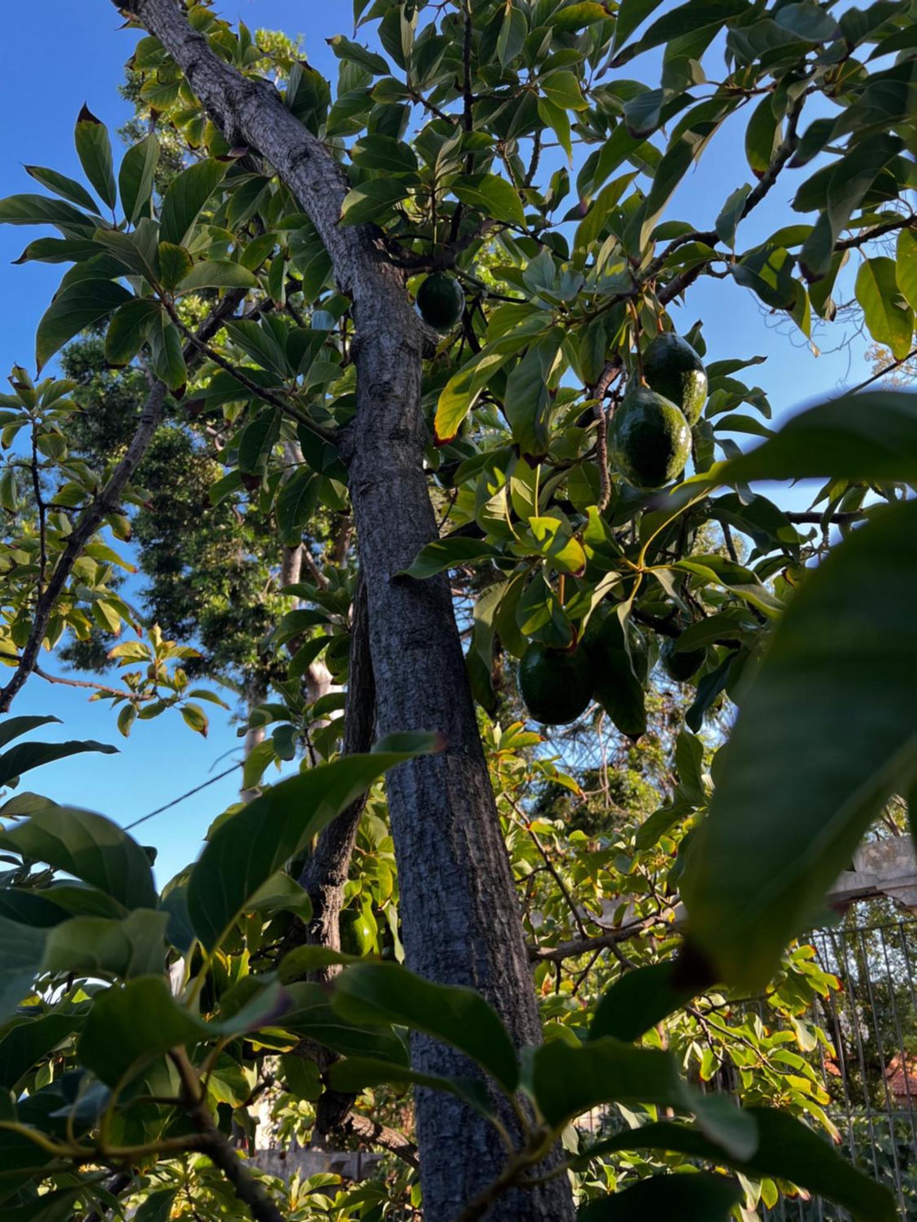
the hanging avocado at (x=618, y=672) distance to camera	96.2 cm
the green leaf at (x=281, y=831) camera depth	54.6 cm
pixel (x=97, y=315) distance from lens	107.0 cm
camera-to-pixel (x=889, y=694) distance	42.2 cm
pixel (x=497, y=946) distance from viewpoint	70.0 cm
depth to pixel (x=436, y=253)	122.6 cm
